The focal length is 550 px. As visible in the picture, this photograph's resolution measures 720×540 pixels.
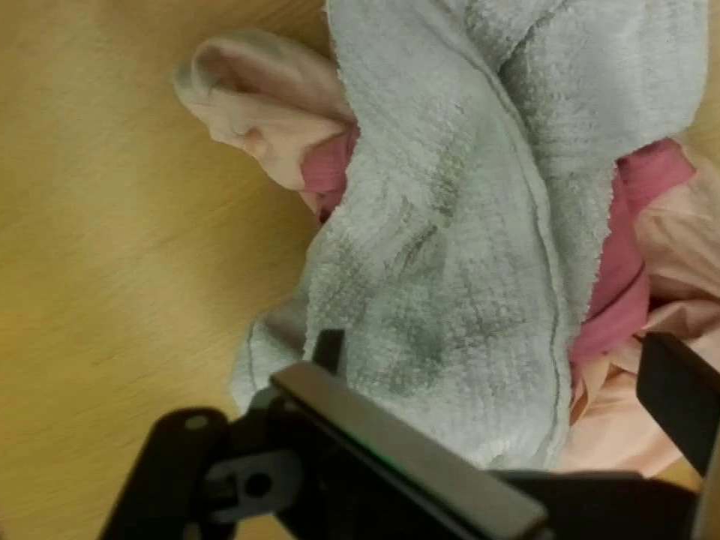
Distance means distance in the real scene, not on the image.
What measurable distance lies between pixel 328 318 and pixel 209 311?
0.425 feet

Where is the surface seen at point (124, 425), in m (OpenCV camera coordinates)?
(-0.151, 0.100, 0.363)

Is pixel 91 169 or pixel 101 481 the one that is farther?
pixel 101 481

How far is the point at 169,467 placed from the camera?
9.2cm

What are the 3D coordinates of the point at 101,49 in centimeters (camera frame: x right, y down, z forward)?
(-12.4, -10.7, 27.4)

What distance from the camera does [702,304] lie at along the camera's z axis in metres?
0.228

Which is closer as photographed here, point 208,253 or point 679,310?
point 679,310

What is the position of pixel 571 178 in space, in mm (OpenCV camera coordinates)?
(74, -32, 188)

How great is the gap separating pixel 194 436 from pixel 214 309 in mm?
223

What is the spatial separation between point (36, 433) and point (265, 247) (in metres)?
0.223

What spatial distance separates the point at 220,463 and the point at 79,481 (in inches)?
13.97

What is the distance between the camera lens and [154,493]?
0.086 meters

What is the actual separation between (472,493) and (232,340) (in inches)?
10.31

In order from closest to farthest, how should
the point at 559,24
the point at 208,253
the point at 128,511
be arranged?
the point at 128,511
the point at 559,24
the point at 208,253

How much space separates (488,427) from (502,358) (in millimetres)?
23

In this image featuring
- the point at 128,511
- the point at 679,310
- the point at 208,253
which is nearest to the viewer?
the point at 128,511

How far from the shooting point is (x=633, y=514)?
0.083m

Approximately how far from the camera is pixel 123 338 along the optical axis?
0.340 meters

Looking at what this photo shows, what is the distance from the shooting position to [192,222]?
30.3cm

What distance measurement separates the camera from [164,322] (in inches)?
12.90

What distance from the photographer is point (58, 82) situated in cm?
28.7

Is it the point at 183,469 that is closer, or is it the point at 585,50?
the point at 183,469

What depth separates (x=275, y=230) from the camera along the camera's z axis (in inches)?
11.47
